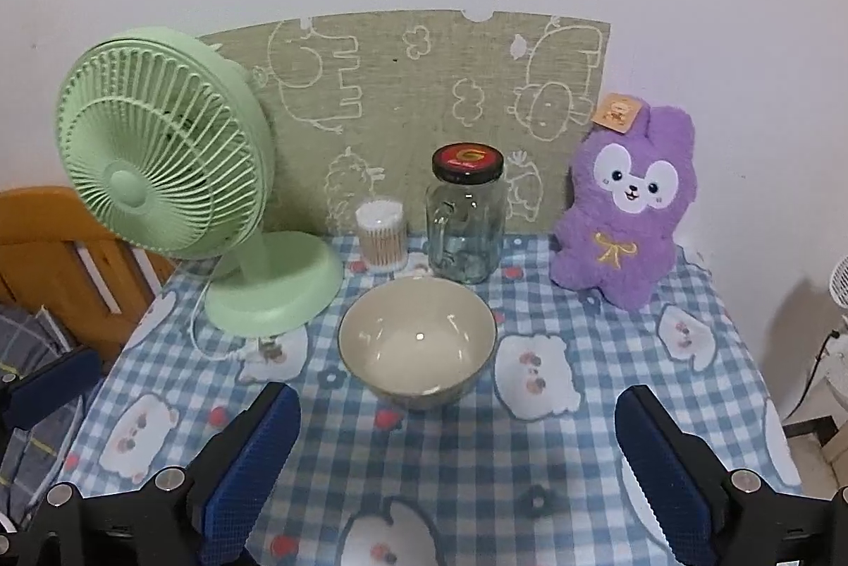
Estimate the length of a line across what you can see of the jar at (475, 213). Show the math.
Real size ~ 8.0 cm
Endpoints: (426, 213), (505, 213)
Size in the image = 505 - 426 = 79 px
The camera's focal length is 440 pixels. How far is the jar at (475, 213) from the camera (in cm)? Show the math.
Depth = focal length * real size / size in the image = 440 * 8.0 / 79 = 44.6 cm
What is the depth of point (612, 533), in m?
0.268
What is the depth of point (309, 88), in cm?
43.4
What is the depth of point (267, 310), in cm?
42.5
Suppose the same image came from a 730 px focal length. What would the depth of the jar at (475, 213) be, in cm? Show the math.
Depth = focal length * real size / size in the image = 730 * 8.0 / 79 = 73.9 cm
